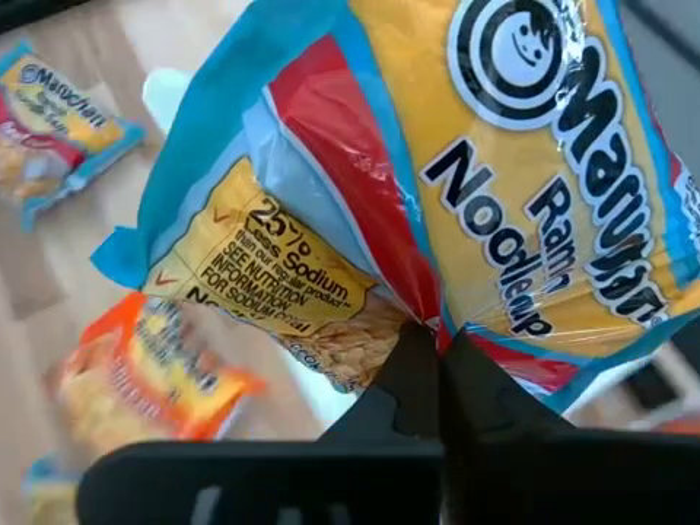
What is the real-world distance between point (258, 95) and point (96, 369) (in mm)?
277

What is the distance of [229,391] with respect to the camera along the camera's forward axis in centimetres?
27.6

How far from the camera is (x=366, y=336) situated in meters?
0.114

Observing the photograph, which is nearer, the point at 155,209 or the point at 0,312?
the point at 155,209

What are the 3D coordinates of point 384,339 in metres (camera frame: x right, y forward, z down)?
(0.008, 0.114, 0.019)

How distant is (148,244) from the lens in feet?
0.345

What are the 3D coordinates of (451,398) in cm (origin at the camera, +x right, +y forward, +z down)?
(1.6, 7.4, 2.2)

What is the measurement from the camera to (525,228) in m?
0.102

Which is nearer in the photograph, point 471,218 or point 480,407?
point 480,407

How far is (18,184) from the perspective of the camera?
365 millimetres

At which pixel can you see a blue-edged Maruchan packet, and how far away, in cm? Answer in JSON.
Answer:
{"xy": [489, 190], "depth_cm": 9.8}

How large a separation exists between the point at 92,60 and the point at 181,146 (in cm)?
44.4

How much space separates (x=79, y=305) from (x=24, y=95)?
18.6 cm

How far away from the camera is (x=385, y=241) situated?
97 millimetres

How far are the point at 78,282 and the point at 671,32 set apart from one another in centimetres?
195.6

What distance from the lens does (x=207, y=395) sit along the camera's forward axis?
10.85 inches

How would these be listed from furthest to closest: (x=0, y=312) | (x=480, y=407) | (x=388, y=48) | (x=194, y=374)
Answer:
(x=0, y=312), (x=194, y=374), (x=388, y=48), (x=480, y=407)

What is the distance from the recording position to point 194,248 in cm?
10.2
